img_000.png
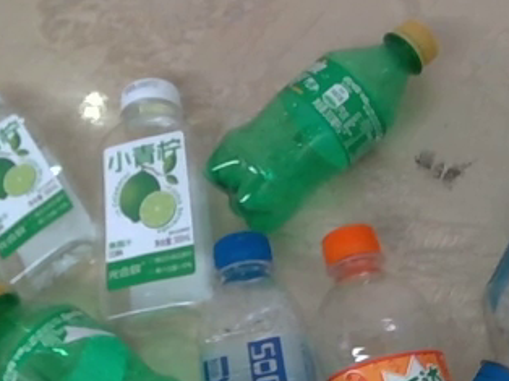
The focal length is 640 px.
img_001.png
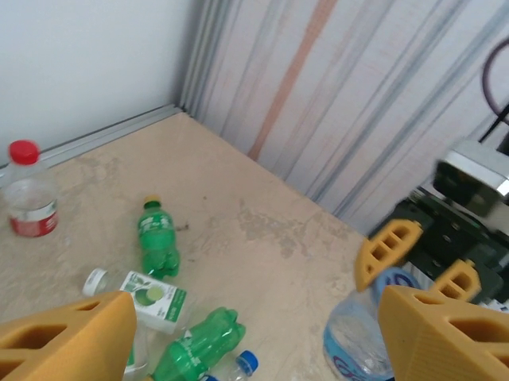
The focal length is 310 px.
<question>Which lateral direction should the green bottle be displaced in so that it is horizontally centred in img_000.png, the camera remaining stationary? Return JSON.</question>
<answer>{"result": "left"}</answer>
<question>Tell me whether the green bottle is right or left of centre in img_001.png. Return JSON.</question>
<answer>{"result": "left"}</answer>
